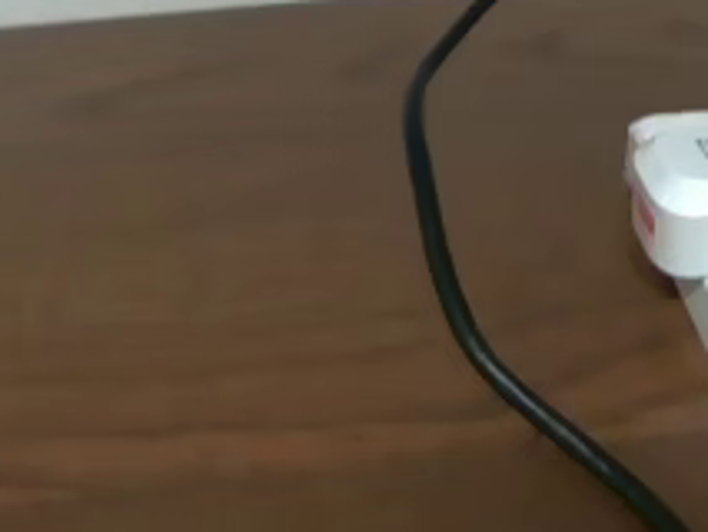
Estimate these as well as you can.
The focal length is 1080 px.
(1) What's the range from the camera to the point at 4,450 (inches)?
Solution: It's roughly 14.0 in from the lens.
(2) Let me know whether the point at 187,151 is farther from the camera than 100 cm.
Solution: no
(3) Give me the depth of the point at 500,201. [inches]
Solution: I'd estimate 17.2 in.
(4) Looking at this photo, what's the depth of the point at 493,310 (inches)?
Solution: About 15.0 in from the camera.
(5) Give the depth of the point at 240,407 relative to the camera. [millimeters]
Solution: The depth is 358 mm.
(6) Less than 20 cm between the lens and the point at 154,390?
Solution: no
